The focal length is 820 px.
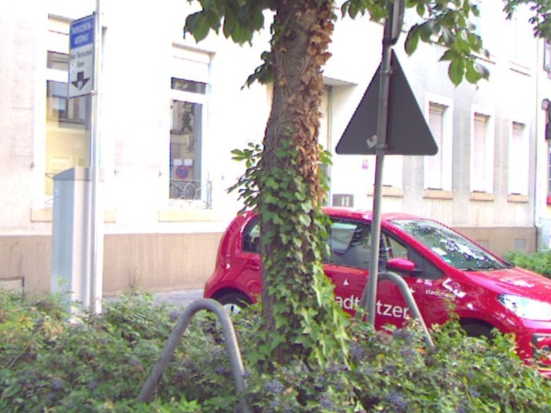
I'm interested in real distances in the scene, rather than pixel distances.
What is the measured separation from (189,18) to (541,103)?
20897mm

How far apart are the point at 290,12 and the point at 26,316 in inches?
115

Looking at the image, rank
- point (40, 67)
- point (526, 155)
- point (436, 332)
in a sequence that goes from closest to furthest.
point (436, 332) < point (40, 67) < point (526, 155)

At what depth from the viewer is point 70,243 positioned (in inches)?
290

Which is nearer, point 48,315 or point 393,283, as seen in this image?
point 48,315

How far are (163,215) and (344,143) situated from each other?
6.32 metres

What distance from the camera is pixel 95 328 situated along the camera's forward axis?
623cm

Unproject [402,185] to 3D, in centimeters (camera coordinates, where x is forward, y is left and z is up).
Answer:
(1824, -259, 43)

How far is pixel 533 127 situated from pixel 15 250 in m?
18.0

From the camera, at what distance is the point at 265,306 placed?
15.5 feet

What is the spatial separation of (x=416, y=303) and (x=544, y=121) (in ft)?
66.6

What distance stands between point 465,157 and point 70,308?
49.7 feet

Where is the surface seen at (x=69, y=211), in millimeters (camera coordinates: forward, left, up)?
(7393, 1897, -43)

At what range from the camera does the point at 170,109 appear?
14889mm

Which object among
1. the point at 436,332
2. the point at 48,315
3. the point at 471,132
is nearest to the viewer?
the point at 436,332

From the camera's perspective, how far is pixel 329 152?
5.10 m

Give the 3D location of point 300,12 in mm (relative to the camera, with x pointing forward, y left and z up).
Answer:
(4614, -120, 1024)

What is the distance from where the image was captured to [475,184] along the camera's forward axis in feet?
70.2

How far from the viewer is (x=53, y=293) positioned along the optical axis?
6.72 metres

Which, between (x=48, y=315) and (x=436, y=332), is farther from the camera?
(x=48, y=315)

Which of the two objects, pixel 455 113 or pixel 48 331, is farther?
pixel 455 113

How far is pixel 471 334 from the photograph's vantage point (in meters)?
6.18

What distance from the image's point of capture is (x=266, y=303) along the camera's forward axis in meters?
4.70
